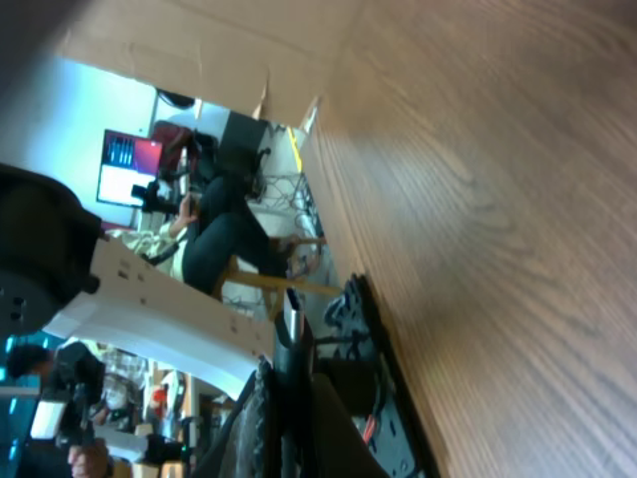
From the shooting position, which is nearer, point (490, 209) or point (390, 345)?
point (490, 209)

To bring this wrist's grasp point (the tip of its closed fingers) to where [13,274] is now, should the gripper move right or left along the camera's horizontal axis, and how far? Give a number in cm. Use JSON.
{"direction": "left", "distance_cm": 17.0}

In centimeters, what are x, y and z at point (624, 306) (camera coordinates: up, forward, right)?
(-4.4, 28.8, 20.1)

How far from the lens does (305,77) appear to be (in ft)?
2.674

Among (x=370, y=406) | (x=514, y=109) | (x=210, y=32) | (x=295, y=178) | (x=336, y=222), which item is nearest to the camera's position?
(x=514, y=109)

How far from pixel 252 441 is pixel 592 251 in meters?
0.325

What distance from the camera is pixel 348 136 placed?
709 millimetres

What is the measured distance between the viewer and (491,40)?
44.6cm

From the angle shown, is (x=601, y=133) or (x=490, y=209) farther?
(x=490, y=209)

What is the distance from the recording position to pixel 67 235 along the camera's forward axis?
0.270m

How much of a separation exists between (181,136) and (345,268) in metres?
3.023

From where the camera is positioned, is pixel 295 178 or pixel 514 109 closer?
pixel 514 109

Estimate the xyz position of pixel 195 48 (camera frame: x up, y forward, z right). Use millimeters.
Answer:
(338, 753, -218)

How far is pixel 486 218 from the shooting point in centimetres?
41.0

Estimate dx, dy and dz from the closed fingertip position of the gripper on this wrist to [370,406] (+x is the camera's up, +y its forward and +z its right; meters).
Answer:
(-0.151, 0.381, 0.061)

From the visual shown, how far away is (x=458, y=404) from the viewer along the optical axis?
40.0cm

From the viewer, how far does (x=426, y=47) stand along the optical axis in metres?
0.547

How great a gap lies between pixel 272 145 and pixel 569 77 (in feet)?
11.079

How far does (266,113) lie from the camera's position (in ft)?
2.745

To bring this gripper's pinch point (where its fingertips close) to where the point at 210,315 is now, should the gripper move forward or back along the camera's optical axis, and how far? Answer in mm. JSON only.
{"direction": "forward", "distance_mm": 259}

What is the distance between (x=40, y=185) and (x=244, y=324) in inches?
7.62

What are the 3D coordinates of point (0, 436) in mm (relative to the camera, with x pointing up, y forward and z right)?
(-1971, 4164, -3178)

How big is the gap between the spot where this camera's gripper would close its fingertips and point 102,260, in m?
0.240

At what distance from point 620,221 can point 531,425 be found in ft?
0.538

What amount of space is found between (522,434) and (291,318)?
0.329 metres

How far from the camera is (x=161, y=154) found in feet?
10.689

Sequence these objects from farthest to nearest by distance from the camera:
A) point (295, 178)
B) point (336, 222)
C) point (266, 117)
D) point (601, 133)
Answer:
point (295, 178)
point (266, 117)
point (336, 222)
point (601, 133)
